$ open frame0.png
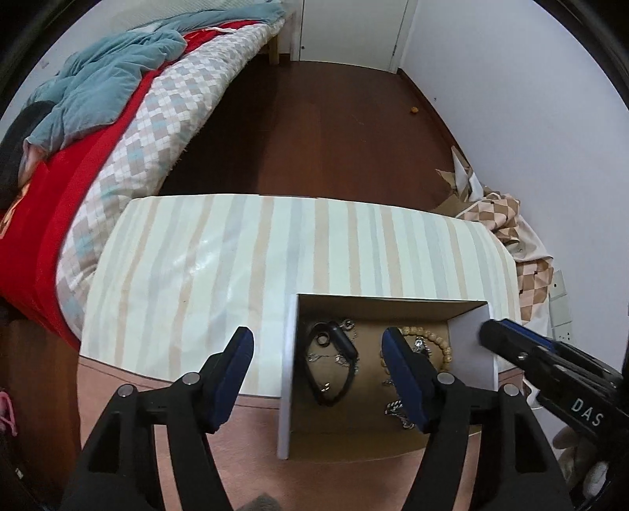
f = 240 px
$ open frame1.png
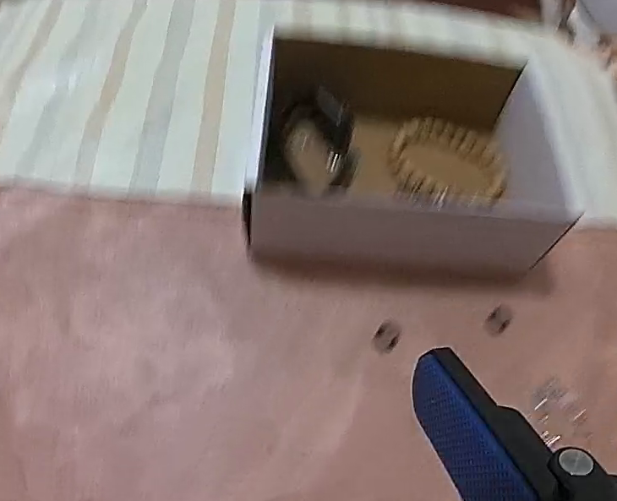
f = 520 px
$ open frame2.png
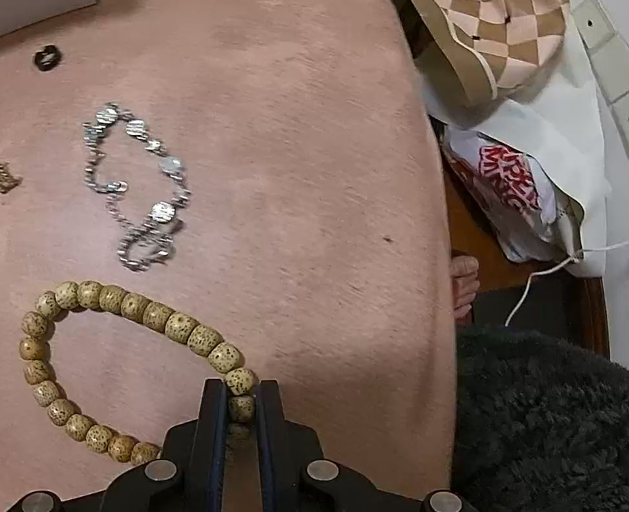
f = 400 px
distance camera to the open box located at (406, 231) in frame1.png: 27 cm
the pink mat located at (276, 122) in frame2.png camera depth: 15 cm
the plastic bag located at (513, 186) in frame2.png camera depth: 47 cm
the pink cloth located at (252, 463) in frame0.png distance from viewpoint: 17 cm
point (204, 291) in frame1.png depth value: 29 cm
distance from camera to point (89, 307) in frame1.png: 27 cm
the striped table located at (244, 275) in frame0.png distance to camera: 24 cm
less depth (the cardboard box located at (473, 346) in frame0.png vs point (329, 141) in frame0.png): the cardboard box located at (473, 346) in frame0.png
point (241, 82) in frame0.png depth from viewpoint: 123 cm
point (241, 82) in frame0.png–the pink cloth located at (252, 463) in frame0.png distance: 185 cm
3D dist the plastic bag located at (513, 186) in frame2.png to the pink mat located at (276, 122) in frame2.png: 43 cm
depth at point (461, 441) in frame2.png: 20 cm
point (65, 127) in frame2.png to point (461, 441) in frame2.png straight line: 25 cm
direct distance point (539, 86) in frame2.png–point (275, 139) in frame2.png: 58 cm
